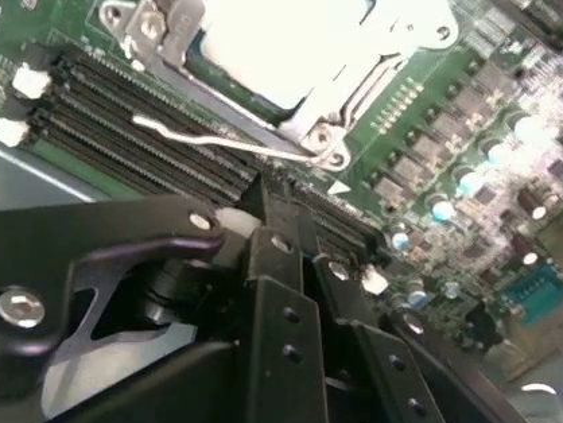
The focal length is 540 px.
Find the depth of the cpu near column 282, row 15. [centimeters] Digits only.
17
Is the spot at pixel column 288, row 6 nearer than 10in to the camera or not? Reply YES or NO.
YES
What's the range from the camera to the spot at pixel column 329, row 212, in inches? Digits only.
9
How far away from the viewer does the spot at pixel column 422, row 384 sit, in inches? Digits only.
4
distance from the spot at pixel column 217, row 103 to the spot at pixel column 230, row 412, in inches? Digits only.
5
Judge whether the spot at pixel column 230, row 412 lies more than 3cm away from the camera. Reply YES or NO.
YES
